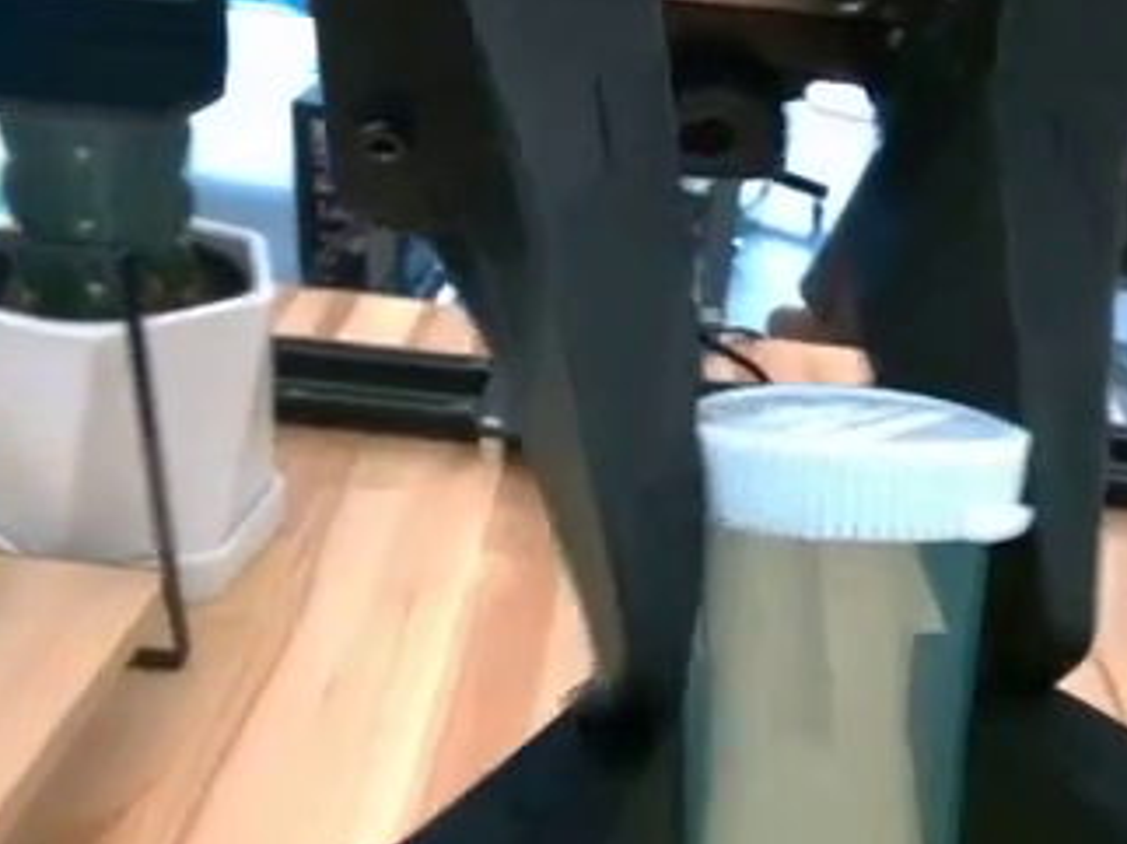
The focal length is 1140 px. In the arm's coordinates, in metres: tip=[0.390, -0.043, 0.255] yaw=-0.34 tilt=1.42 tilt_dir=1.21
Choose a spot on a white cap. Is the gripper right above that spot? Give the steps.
White cap: at (841, 464)
Going straight down, the gripper lands at: (805, 688)
Gap right in the picture ≈ -0.004 m
Gap up in the picture ≈ -0.015 m (measured in the arm's xy plane; from this camera angle, the point appears above the landing spot)
Picture right, in the arm's axes = (cos(yaw), sin(yaw)) = (cos(-0.34), sin(-0.34)) = (0.943, -0.333)
Picture up, in the arm's axes = (-sin(yaw), cos(yaw)) = (0.333, 0.943)
Move = gap right * picture right + gap up * picture up = -0.004 * (0.943, -0.333) + (-0.015) * (0.333, 0.943) = (-0.009, -0.013) m
Goal = tip + move = (0.390, -0.043) + (-0.009, -0.013) = (0.381, -0.056) m
Distance to move = sqrt((-0.009)^2 + (-0.013)^2) = 0.016 m
Lined up (within 0.02 m)? 0.016 < 0.02, so yes
